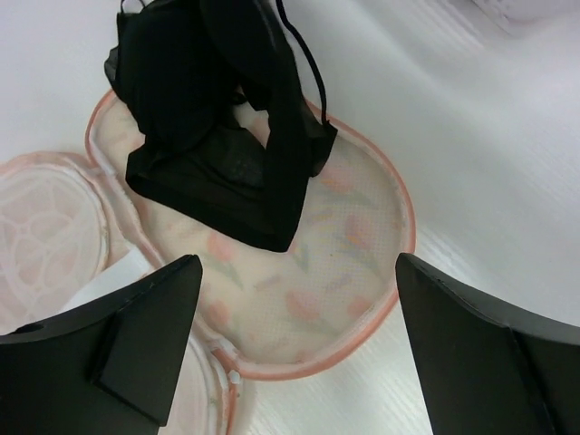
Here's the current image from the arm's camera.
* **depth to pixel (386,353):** 25.3 cm
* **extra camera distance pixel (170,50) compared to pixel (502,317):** 22.6 cm
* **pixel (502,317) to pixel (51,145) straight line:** 39.7 cm
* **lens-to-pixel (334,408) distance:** 25.2 cm
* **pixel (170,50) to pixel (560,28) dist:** 31.8 cm
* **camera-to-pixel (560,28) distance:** 27.5 cm
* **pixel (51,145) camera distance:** 34.1 cm
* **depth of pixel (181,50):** 30.6 cm
